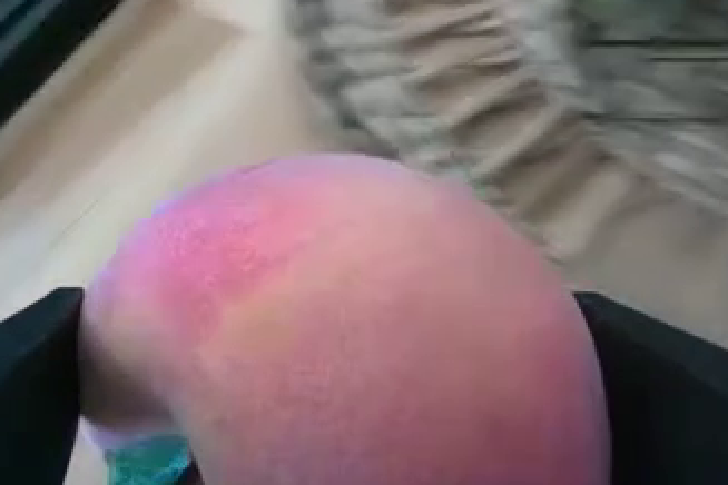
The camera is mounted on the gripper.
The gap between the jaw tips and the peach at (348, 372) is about 1.3 inches.
